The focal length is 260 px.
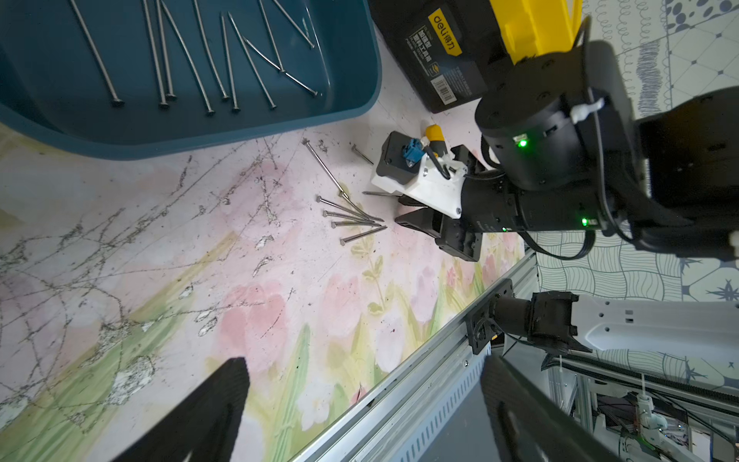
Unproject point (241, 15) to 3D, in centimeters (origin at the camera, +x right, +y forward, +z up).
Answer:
(-10.5, 22.0, 16.7)

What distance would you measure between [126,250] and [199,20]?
16.7 centimetres

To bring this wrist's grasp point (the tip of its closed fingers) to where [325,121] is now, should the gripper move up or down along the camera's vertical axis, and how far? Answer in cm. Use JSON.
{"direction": "up", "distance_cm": 12.4}

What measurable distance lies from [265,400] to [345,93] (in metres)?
0.28

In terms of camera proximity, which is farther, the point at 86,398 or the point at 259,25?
the point at 259,25

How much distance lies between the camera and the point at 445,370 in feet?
1.33

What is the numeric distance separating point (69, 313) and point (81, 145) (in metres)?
0.10

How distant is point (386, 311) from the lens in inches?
12.91

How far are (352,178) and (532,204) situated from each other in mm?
178

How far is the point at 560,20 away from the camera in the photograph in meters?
0.25

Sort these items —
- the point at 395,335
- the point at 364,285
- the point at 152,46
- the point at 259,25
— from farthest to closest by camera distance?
the point at 395,335 > the point at 364,285 > the point at 259,25 > the point at 152,46

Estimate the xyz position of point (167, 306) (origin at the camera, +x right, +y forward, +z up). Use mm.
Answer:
(-139, 183, -54)

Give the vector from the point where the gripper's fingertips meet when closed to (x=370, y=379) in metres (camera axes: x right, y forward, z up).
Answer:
(0.008, 0.211, -0.120)

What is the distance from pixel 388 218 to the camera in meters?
0.34

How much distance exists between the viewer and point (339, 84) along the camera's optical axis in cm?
26.9

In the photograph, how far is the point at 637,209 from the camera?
15.7 cm

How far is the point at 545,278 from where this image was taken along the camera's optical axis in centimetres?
72.0

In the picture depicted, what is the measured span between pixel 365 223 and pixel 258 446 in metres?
0.22

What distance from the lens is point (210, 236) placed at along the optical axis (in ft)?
0.66

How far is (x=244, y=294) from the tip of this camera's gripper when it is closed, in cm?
15.8

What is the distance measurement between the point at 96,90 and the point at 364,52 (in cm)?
19.9

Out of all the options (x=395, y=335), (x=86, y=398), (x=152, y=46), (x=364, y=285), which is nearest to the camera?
(x=86, y=398)

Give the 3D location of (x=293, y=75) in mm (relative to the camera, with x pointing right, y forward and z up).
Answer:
(-68, 249, 134)

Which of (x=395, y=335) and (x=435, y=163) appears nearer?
(x=435, y=163)

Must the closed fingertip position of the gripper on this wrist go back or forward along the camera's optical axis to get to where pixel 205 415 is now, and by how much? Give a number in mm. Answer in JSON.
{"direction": "back", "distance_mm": 22}

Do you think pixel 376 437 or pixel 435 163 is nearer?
pixel 435 163

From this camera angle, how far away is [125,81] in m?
0.17
